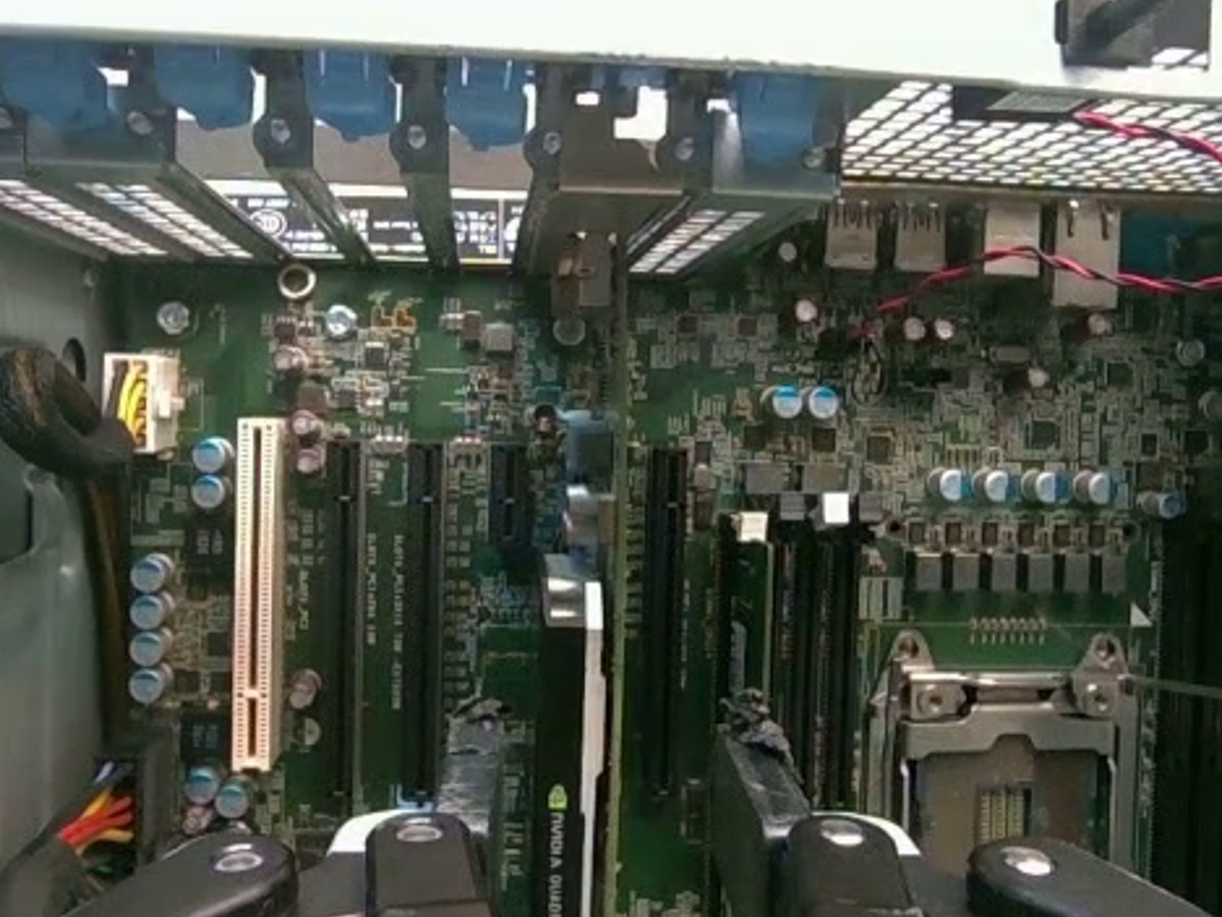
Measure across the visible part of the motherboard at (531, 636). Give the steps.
Actual size: about 27.0 cm
Edges: (137, 672), (1159, 579)
Size in the image = sqrt((1159 - 137)^2 + (672 - 579)^2) = 1026 px
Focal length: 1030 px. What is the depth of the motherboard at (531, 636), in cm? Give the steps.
Depth = focal length * actual size / size in the image = 1030 * 27.0 / 1026 = 27.1 cm
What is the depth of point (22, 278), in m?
0.212
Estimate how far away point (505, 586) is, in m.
0.266
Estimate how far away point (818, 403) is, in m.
0.264
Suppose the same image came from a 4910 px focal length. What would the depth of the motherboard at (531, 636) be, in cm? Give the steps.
Depth = focal length * actual size / size in the image = 4910 * 27.0 / 1026 = 129.2 cm
